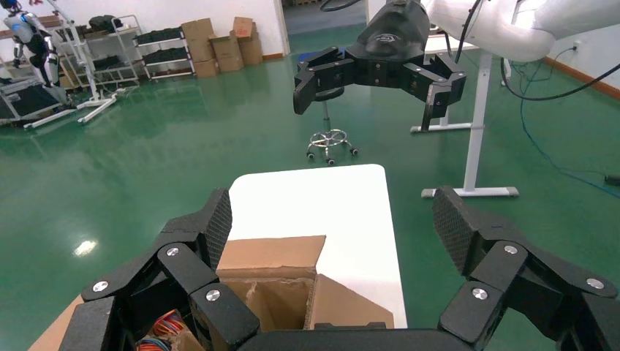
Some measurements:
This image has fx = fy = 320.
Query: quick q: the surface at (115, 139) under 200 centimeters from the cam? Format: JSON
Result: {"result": false}
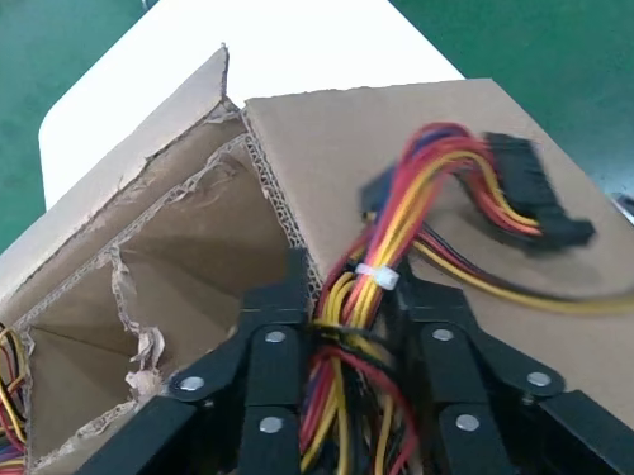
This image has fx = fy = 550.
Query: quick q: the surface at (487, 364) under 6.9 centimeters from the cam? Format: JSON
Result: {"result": false}
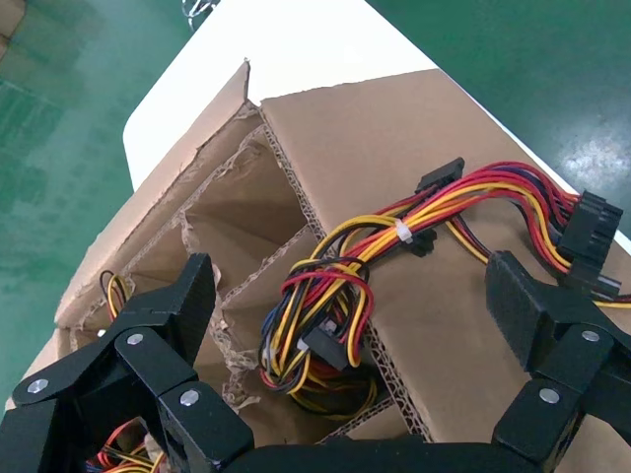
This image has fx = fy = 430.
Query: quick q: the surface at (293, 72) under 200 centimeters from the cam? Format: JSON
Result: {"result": true}
